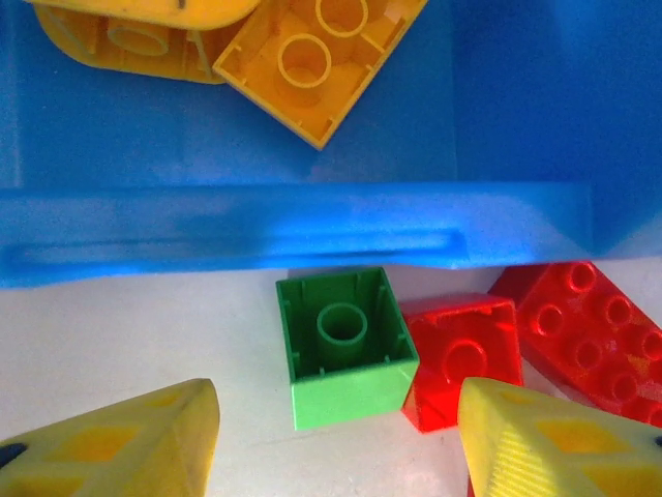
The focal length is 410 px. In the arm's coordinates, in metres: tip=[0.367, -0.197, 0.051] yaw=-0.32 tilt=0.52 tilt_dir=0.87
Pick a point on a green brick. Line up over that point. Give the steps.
Green brick: pixel (347, 347)
Spot straight below the gripper: (335, 394)
Offset right in the image ~ 0.004 m
Offset up in the image ~ 0.010 m
Image right, in the arm's axes = (cos(yaw), sin(yaw)) = (cos(-0.32), sin(-0.32)) = (0.949, -0.315)
Image up, in the arm's axes = (-sin(yaw), cos(yaw)) = (0.315, 0.949)
Move = offset right * image right + offset up * image up = 0.004 * (0.949, -0.315) + 0.010 * (0.315, 0.949) = (0.007, 0.008) m
New position = tip + move = (0.367, -0.197) + (0.007, 0.008) = (0.374, -0.189) m
Distance to move = sqrt(0.007**2 + 0.008**2) = 0.011 m
Lined up before moving (within 0.02 m)? 0.011 < 0.02, so yes
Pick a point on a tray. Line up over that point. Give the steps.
Tray: pixel (258, 233)
Spot straight below the gripper: (335, 394)
Offset right in the image ~ -0.018 m
Offset up in the image ~ 0.036 m
Image right, in the arm's axes = (cos(yaw), sin(yaw)) = (cos(-0.32), sin(-0.32)) = (0.949, -0.315)
Image up, in the arm's axes = (-sin(yaw), cos(yaw)) = (0.315, 0.949)
Move = offset right * image right + offset up * image up = -0.018 * (0.949, -0.315) + 0.036 * (0.315, 0.949) = (-0.006, 0.040) m
New position = tip + move = (0.367, -0.197) + (-0.006, 0.040) = (0.361, -0.157) m
Distance to move = sqrt((-0.006)**2 + 0.040**2) = 0.040 m
Lined up before moving (within 0.02 m)? 0.040 >= 0.02, so no
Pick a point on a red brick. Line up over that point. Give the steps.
Red brick: pixel (460, 358)
Spot straight below the gripper: (335, 394)
Offset right in the image ~ 0.036 m
Offset up in the image ~ 0.005 m
Image right, in the arm's axes = (cos(yaw), sin(yaw)) = (cos(-0.32), sin(-0.32)) = (0.949, -0.315)
Image up, in the arm's axes = (-sin(yaw), cos(yaw)) = (0.315, 0.949)
Move = offset right * image right + offset up * image up = 0.036 * (0.949, -0.315) + 0.005 * (0.315, 0.949) = (0.036, -0.007) m
New position = tip + move = (0.367, -0.197) + (0.036, -0.007) = (0.403, -0.204) m
Distance to move = sqrt(0.036**2 + (-0.007)**2) = 0.037 m
Lined up before moving (within 0.02 m)? 0.037 >= 0.02, so no
